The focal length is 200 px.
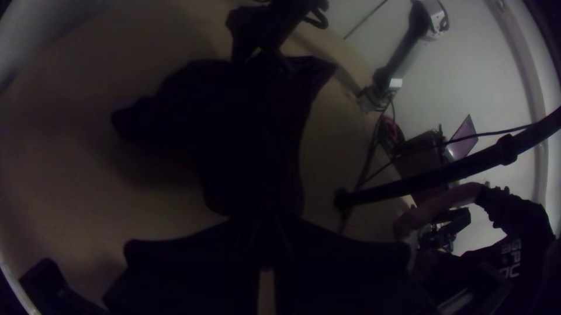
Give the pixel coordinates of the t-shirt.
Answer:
[252,129]

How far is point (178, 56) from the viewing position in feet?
1.102

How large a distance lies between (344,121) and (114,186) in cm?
50.6

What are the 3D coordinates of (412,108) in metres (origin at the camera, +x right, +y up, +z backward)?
(1.179, 0.424, -1.270)

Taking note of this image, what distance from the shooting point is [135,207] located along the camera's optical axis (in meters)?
0.234

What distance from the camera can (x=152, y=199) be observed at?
0.817 feet

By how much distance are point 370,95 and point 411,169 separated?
560 millimetres

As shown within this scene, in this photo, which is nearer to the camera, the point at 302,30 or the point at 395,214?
the point at 395,214

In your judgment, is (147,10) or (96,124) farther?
(147,10)

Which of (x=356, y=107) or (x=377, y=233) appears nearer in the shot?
(x=377, y=233)

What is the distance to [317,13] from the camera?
240 millimetres

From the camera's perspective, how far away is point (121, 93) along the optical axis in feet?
0.876

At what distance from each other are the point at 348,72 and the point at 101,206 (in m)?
0.726

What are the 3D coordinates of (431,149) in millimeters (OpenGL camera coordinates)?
(784, 56, -719)

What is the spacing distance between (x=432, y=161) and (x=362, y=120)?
56.5 centimetres

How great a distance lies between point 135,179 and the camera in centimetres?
24.5

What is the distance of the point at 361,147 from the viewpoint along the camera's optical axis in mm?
478

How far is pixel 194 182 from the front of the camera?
0.930ft
